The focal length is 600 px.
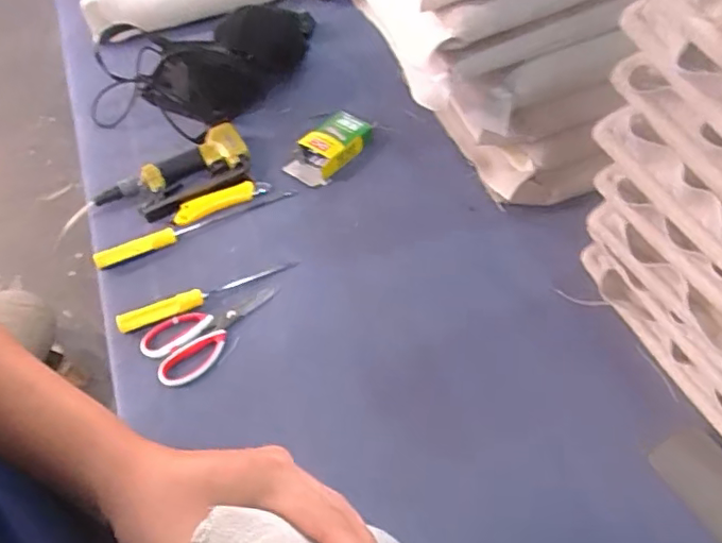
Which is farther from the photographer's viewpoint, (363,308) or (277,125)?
(277,125)

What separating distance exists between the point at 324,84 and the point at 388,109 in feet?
0.78

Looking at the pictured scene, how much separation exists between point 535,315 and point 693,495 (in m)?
0.27

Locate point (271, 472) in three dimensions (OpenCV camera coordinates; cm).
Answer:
(-5.2, 11.5, 35.7)

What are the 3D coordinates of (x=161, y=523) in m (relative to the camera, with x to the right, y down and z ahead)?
(-0.108, 0.135, 0.337)

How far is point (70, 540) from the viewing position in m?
0.34

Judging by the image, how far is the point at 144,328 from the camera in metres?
0.84

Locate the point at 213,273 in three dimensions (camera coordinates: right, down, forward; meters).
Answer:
(-0.219, 0.001, 0.895)

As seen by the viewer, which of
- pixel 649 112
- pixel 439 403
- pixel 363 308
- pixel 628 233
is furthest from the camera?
pixel 363 308

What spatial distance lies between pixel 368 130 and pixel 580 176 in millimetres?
371

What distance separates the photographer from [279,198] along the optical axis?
0.99 metres

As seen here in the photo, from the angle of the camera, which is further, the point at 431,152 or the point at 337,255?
the point at 431,152

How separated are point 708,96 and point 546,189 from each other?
43.7 centimetres

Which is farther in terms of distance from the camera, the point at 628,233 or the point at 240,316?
the point at 240,316

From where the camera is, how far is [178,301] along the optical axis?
33.13 inches

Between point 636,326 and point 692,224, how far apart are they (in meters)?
0.24

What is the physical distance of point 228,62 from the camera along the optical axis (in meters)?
1.13

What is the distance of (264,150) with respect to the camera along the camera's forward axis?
1110 mm

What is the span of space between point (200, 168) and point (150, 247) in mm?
190

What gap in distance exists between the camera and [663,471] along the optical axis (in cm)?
68.2

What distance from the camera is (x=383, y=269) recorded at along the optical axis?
893mm

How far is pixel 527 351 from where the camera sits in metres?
0.79

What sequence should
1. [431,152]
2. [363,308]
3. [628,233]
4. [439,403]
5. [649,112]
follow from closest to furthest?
[649,112] → [628,233] → [439,403] → [363,308] → [431,152]
